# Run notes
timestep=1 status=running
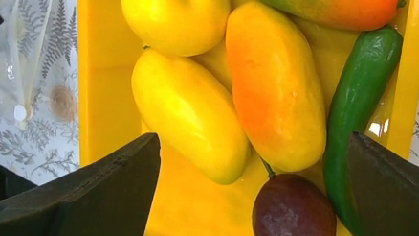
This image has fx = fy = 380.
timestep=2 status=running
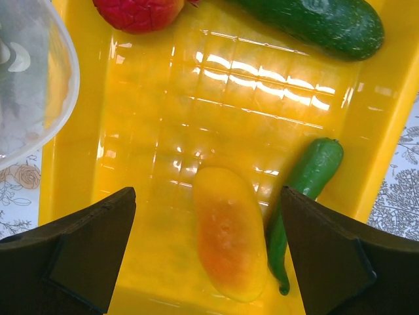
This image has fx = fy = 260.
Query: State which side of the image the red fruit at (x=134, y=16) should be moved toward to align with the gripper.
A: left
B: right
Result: B
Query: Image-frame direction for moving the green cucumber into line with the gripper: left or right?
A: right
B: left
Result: B
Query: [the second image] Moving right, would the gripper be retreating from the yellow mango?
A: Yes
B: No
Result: B
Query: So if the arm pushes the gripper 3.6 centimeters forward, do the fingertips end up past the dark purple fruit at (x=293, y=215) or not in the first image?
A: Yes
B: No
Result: A
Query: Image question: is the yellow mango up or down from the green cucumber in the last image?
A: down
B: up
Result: A
